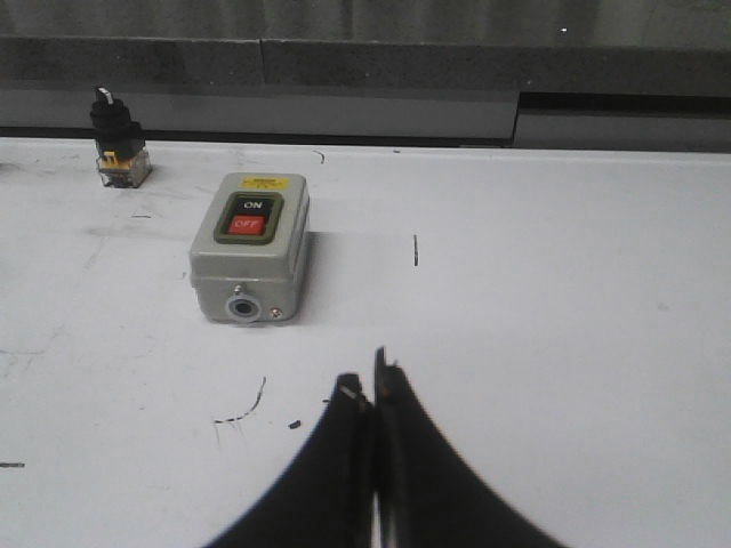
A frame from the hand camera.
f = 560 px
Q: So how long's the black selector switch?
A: Roughly 71 millimetres.
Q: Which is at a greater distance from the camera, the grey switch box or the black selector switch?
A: The black selector switch is the more distant one.
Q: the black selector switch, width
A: Maybe 36 millimetres.
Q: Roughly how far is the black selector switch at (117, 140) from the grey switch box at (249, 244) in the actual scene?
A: They're about 198 millimetres apart.
